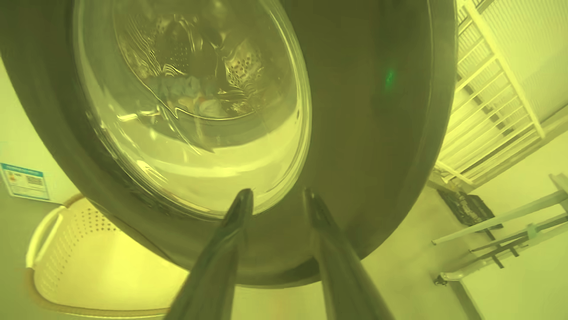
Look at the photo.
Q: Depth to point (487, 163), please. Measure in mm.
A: 1825
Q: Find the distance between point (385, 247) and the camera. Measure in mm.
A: 1010
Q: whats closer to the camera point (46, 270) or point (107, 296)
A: point (46, 270)
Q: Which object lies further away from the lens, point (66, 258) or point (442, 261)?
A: point (442, 261)
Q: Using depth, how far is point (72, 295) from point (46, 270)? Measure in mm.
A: 89
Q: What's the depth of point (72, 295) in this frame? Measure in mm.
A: 388
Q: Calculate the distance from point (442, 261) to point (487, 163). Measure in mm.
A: 1203
